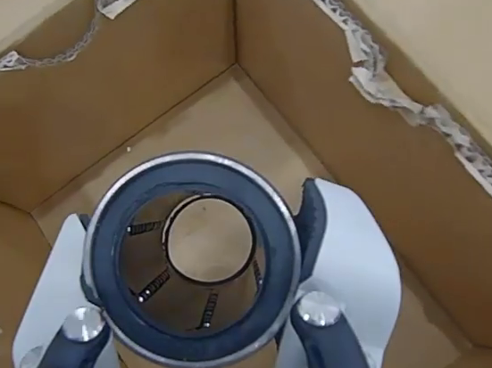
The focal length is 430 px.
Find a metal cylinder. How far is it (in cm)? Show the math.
Position in the image: (188, 345)
Edge pixels: (128, 173), (260, 348)
Apparent span = √((260 − 128)² + (348 − 173)²) = 219 px
Real span ≈ 4.9 cm
Distance = focal length × real span ÷ apparent span = 430 × 4.9 ÷ 219 = 9.6 cm
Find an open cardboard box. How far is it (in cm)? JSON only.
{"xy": [457, 58], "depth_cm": 17.6}
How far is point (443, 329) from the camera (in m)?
0.302
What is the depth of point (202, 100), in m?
0.355
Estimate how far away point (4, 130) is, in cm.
24.9
